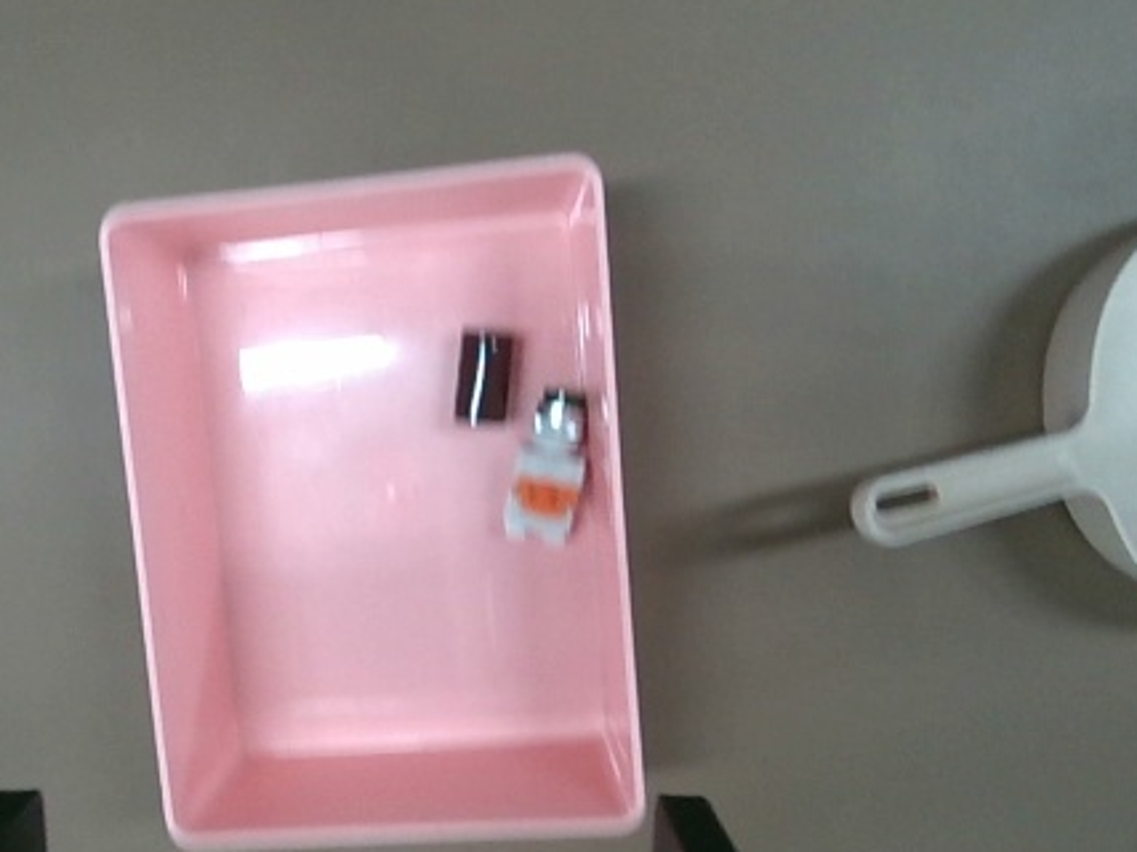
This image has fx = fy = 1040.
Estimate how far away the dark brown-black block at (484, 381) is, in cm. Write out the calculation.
True size ≈ 5.2 cm
Opposite edges: (480, 425), (490, 332)
Apparent size = √((490 - 480)² + (425 - 332)²) = 94 px
Distance from the camera = focal length × true size / apparent size = 1040 × 5.2 / 94 = 57.5 cm
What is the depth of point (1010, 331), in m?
0.564
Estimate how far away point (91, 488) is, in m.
0.618
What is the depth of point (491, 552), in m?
0.598
